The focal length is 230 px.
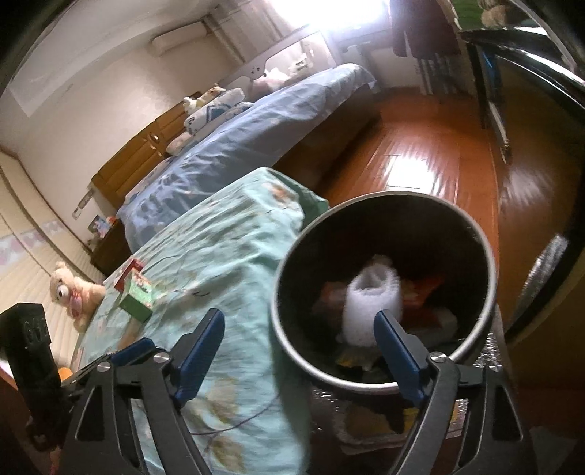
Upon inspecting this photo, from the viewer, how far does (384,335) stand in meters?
0.099

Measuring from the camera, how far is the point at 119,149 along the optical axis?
1.803 metres

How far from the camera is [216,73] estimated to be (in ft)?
7.838

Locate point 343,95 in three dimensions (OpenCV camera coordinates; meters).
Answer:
(0.280, -0.933, 1.098)

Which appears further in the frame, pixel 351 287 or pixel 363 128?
pixel 363 128

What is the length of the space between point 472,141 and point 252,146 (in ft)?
3.935

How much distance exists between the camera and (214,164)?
0.693 m

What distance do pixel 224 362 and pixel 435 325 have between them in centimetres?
22.0

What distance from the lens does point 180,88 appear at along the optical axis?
6.958ft

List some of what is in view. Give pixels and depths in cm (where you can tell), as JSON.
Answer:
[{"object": "white foam roll", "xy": [368, 299], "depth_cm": 18.4}, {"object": "teddy bear", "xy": [73, 292]}]

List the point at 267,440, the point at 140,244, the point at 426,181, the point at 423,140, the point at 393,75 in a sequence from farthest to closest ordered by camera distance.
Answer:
1. the point at 393,75
2. the point at 423,140
3. the point at 426,181
4. the point at 140,244
5. the point at 267,440

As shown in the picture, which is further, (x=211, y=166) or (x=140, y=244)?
(x=211, y=166)

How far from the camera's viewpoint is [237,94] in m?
1.544

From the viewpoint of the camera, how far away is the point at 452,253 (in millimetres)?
193

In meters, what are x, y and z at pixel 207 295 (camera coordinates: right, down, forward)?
(-0.100, 0.050, 0.235)

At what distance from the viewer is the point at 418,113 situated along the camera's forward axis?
1336 millimetres

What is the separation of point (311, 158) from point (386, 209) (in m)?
0.905

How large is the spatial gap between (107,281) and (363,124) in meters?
1.683
